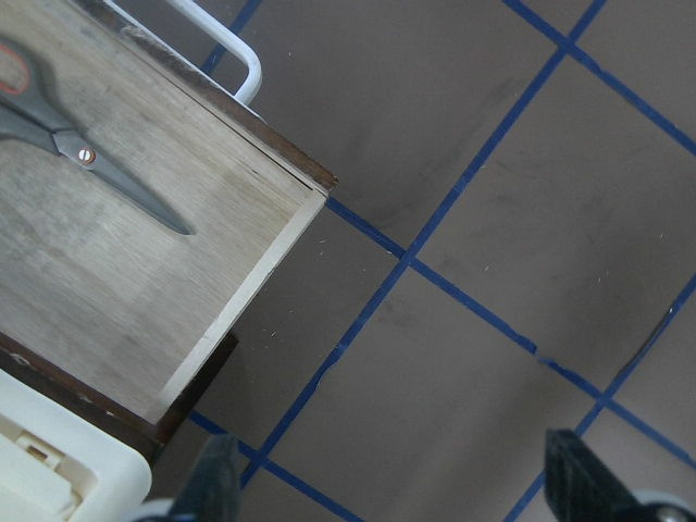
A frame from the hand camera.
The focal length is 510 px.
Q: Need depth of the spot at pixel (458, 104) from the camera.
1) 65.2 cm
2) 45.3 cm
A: 2
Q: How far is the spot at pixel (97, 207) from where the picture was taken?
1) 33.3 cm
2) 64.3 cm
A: 1
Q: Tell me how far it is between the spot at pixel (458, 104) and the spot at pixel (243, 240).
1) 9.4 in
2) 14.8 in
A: 1
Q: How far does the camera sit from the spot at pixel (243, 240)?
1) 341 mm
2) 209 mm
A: 1
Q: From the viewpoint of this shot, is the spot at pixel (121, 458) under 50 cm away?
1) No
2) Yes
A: 2
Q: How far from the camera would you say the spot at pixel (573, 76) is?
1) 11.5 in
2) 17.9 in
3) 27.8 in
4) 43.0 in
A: 2
